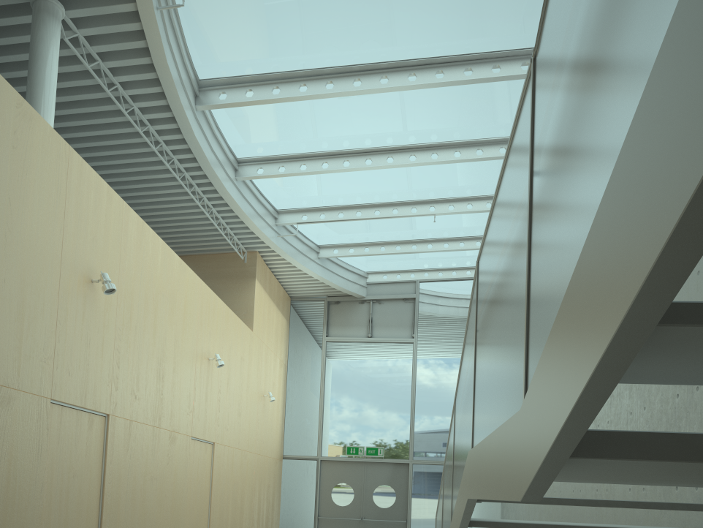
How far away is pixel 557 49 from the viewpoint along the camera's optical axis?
165cm

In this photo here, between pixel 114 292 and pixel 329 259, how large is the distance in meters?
7.56

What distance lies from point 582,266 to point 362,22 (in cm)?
635

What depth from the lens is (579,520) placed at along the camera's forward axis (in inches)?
251

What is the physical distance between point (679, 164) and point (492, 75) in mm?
7155

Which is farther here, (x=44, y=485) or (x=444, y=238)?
(x=444, y=238)

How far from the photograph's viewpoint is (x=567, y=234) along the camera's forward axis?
1.34 meters

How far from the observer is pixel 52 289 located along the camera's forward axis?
5000mm

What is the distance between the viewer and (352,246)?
12.6 metres

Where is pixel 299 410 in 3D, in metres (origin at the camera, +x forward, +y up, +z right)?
(13.27, -3.09, -1.13)

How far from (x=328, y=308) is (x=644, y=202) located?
1330 centimetres

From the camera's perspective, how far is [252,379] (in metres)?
10.7

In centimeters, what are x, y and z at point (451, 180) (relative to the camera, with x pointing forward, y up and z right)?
(1020, 119, 152)

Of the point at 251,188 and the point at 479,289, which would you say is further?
the point at 251,188

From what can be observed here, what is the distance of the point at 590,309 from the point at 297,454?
12625mm

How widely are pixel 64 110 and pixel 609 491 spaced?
6774mm

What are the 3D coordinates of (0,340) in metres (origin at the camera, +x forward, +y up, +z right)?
(4.30, -0.51, -2.41)

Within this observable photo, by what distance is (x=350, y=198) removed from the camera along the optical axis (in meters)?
10.7

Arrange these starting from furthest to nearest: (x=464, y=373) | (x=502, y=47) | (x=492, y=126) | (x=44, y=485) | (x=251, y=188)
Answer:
(x=251, y=188) > (x=492, y=126) > (x=502, y=47) > (x=44, y=485) > (x=464, y=373)

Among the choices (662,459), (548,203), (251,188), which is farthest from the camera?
(251,188)

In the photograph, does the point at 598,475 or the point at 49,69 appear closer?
the point at 598,475

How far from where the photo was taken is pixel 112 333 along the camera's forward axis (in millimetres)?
5897

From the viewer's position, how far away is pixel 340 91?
7.66 metres
